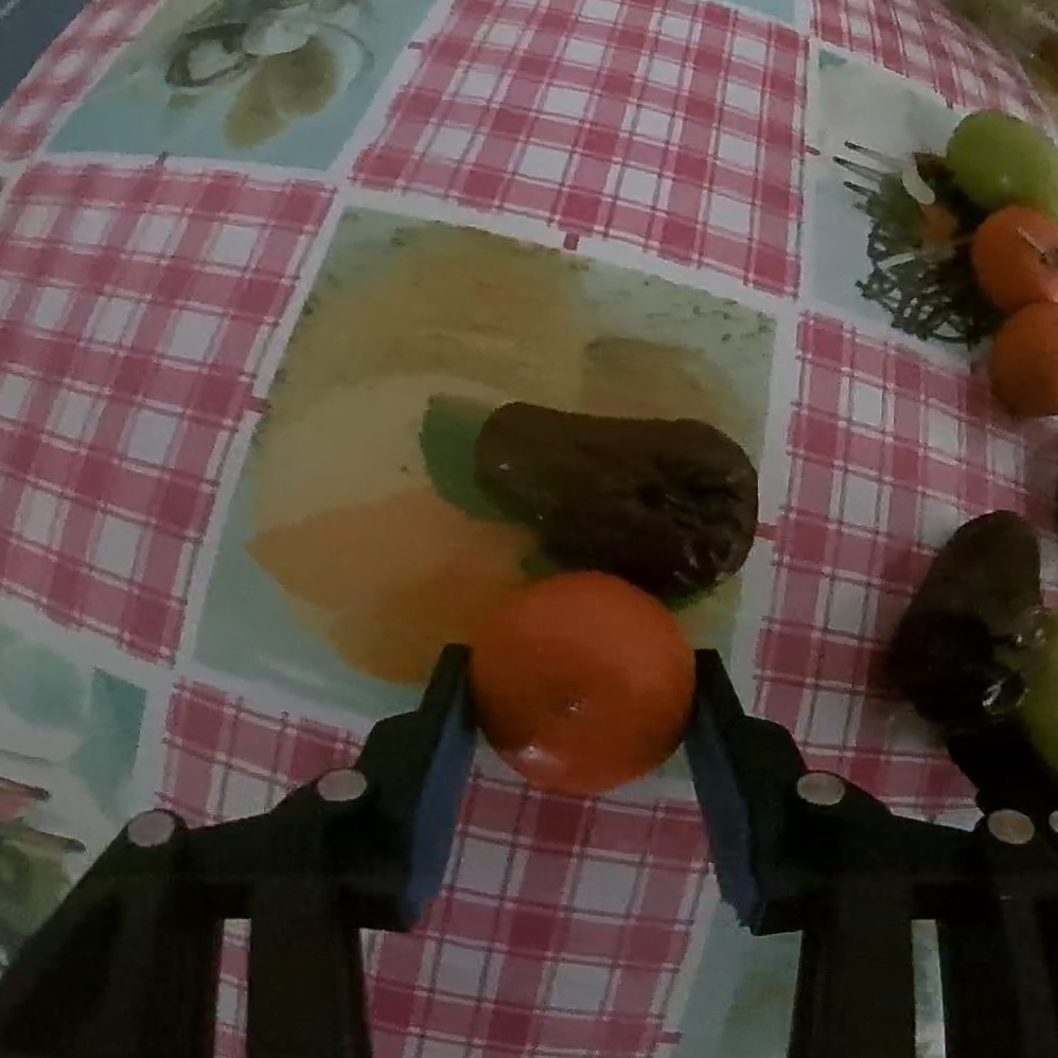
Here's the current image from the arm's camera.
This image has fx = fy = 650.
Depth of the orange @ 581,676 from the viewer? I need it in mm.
Estimated at 99 millimeters.
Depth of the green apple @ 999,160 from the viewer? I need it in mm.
Estimated at 155 millimeters.
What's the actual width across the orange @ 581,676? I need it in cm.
Around 3.8 centimeters, I'd say.
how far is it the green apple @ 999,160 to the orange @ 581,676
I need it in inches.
7.8 inches
